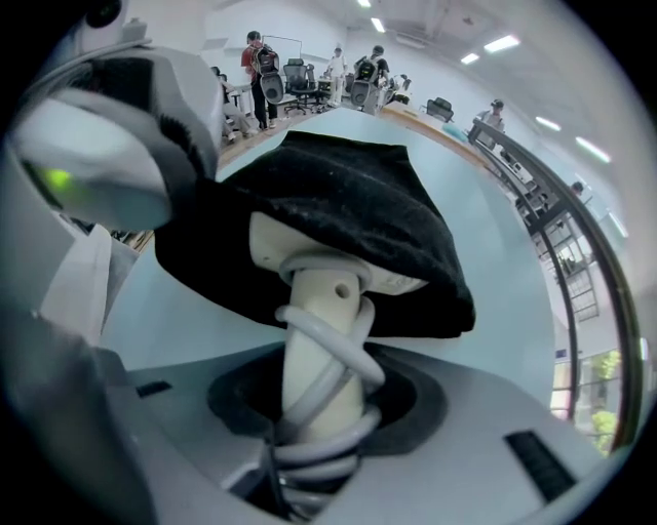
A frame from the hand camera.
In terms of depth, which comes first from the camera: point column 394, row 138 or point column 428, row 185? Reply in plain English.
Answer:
Pretty sure it's point column 428, row 185.
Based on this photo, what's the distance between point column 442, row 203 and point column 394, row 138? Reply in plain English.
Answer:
Around 27.6 centimetres.
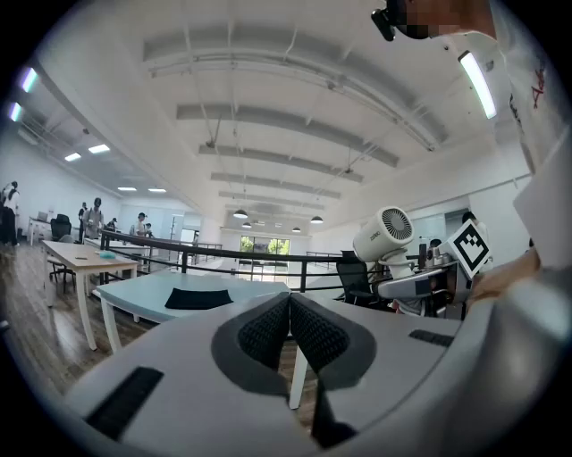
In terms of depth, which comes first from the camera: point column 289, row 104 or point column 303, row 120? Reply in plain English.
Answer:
Pretty sure it's point column 289, row 104.
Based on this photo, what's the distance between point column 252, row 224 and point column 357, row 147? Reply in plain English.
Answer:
Around 522.2 centimetres.
